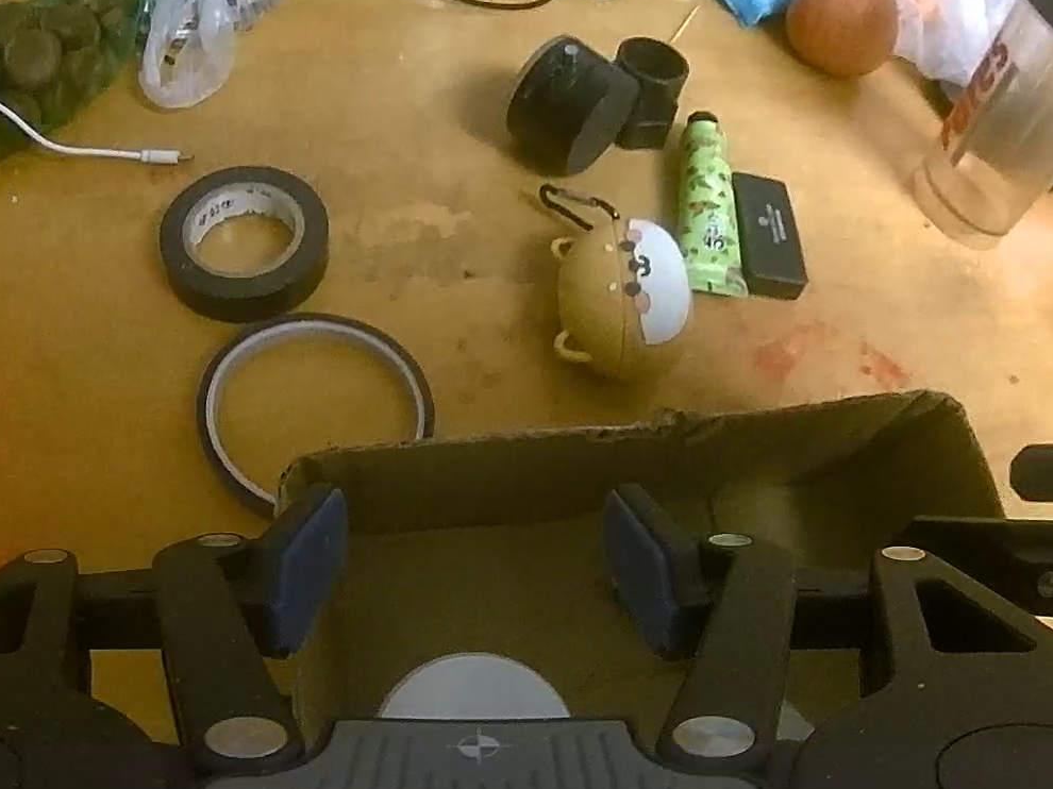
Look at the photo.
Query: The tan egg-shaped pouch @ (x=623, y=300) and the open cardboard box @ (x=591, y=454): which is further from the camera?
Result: I think the tan egg-shaped pouch.
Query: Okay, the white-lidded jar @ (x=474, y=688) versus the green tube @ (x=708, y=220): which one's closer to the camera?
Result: Going with the white-lidded jar.
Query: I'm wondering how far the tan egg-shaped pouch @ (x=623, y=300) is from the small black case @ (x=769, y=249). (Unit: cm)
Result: That's roughly 10.2 centimetres.
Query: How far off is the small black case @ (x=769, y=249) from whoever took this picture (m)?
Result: Estimated at 0.336 metres.
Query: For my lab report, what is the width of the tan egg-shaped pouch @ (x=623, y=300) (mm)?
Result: That'd be about 49 millimetres.
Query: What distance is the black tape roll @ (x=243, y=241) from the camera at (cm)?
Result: 30.2 centimetres from the camera.
